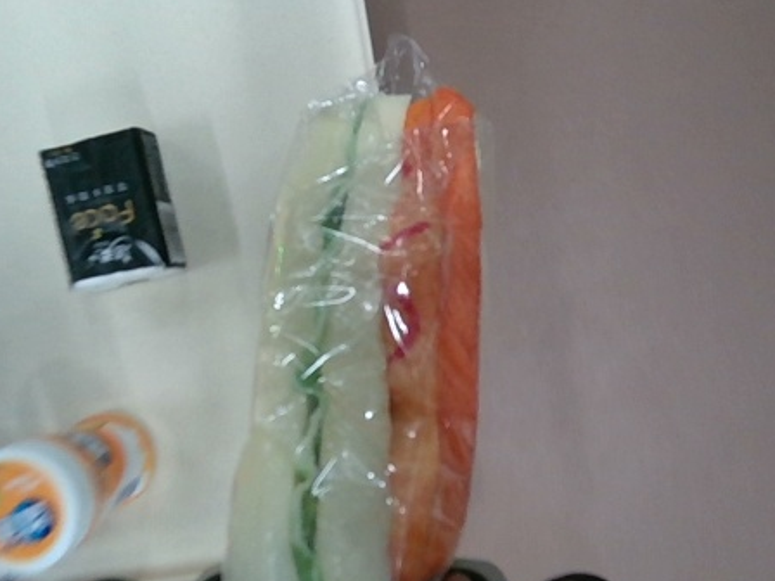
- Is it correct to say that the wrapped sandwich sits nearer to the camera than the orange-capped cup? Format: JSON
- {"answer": "yes"}
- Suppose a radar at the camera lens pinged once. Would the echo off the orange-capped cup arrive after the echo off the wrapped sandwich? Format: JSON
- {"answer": "yes"}
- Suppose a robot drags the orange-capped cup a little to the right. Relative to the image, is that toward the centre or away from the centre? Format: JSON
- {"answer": "toward the centre"}
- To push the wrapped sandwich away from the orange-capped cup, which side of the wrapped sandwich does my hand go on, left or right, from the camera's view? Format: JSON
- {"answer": "left"}
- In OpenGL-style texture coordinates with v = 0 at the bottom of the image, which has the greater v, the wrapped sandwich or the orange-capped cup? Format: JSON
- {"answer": "the wrapped sandwich"}
